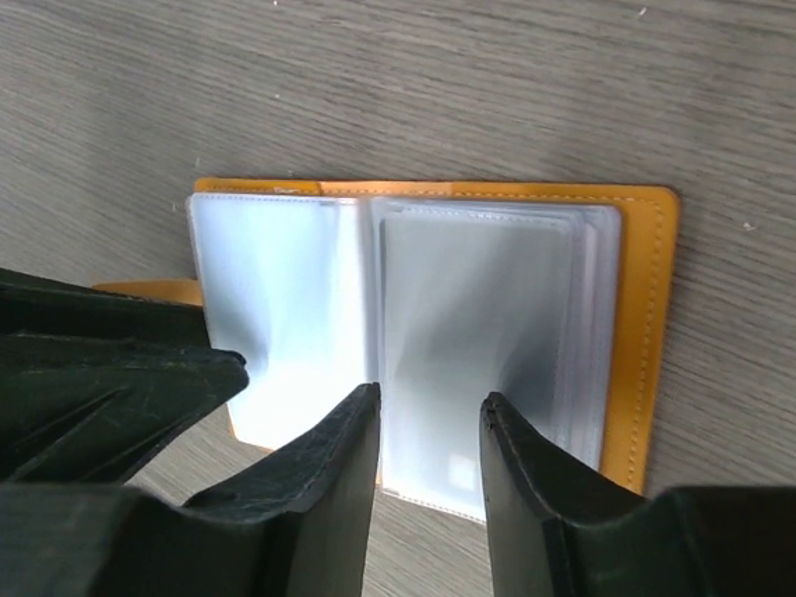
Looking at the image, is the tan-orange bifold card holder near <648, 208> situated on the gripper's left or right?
Right for the tan-orange bifold card holder near <648, 208>.

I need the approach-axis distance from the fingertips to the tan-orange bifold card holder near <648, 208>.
Looks like 2.4 centimetres.

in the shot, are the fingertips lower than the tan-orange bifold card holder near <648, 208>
Yes.

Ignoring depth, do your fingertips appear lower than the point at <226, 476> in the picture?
No.

